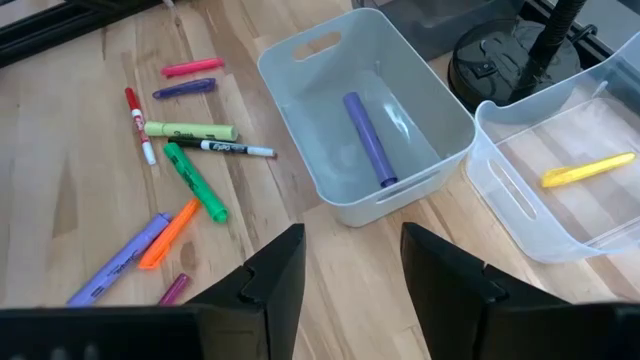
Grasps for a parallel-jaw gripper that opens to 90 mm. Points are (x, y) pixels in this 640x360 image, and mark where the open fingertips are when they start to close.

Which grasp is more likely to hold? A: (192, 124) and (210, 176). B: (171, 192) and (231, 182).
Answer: B

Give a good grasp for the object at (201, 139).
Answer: [[165, 171], [207, 164]]

